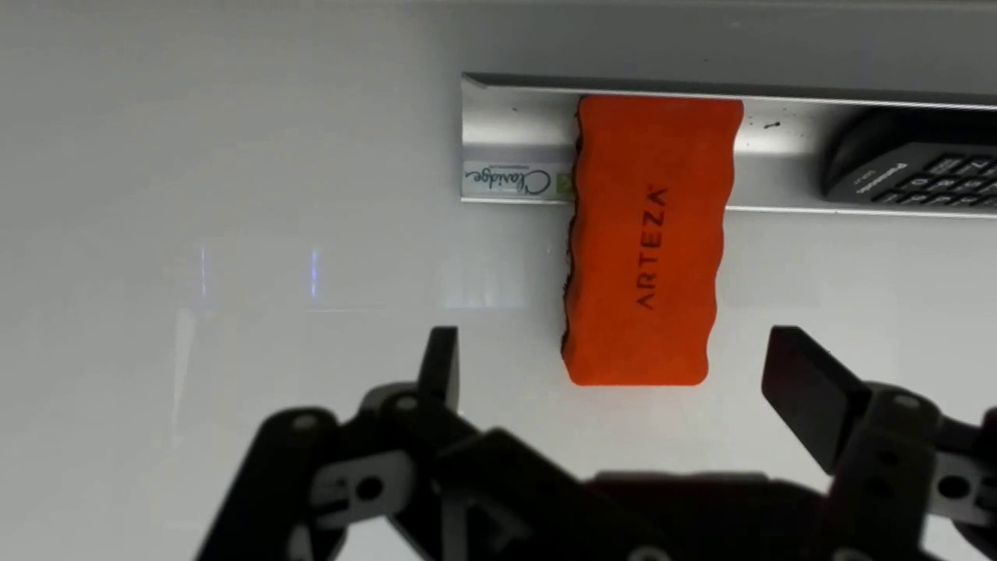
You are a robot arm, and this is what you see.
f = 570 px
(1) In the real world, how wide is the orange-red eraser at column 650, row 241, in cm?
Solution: 5.6 cm.
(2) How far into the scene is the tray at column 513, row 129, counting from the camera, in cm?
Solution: 23.6 cm.
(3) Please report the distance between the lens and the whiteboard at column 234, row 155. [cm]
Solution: 25.6 cm.
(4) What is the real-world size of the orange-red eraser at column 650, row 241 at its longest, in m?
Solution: 0.106 m.
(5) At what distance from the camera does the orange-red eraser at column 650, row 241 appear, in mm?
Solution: 205 mm.
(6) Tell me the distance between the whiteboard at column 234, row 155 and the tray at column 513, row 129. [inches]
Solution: 5.0 in.
